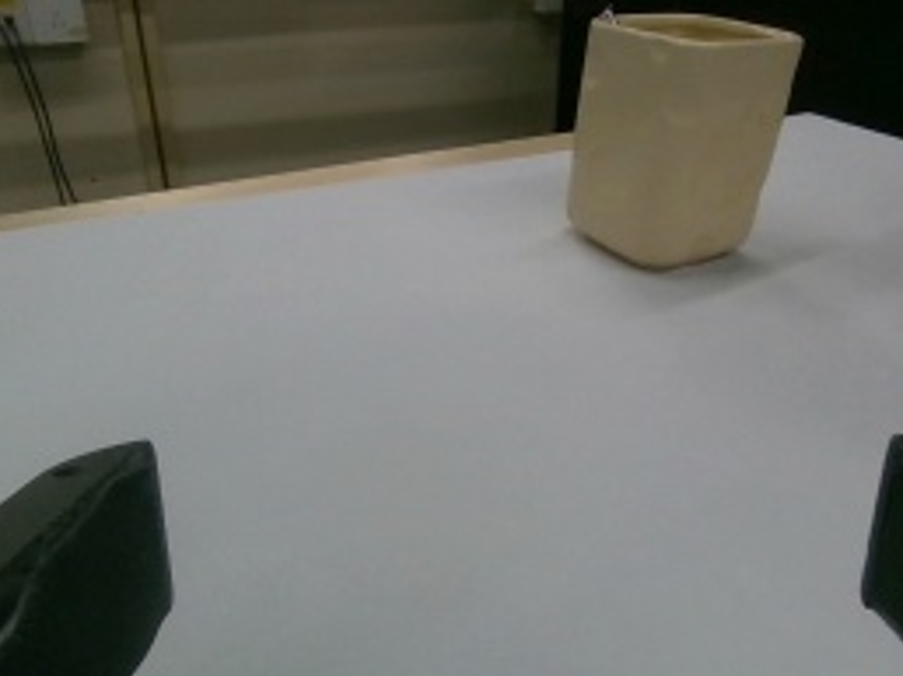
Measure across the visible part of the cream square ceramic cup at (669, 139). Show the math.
Real size ≈ 9.7 cm
Opposite edges: (577, 123), (770, 158)
Size in pixels = √((770 - 577)² + (158 - 123)²) = 196 px
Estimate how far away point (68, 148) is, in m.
1.340
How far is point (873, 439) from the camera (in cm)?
28.0
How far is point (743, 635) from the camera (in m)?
0.203
